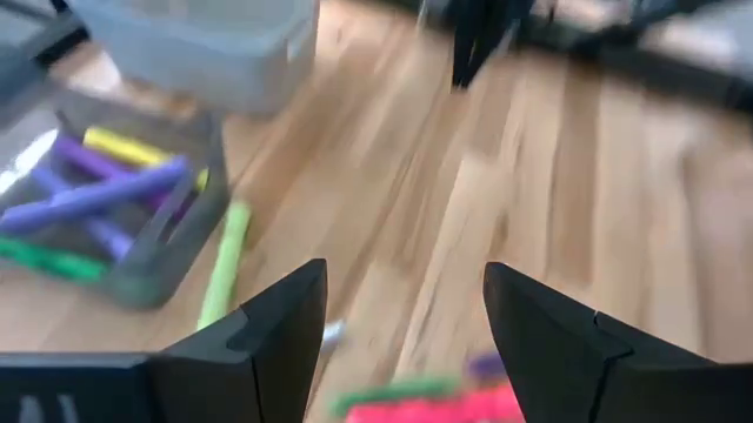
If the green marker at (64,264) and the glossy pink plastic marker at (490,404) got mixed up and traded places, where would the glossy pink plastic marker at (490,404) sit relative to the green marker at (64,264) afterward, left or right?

Left.

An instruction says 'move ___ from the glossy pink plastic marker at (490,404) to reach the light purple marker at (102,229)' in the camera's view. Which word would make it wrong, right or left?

Right.

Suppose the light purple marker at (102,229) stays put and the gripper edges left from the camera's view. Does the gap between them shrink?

Yes.

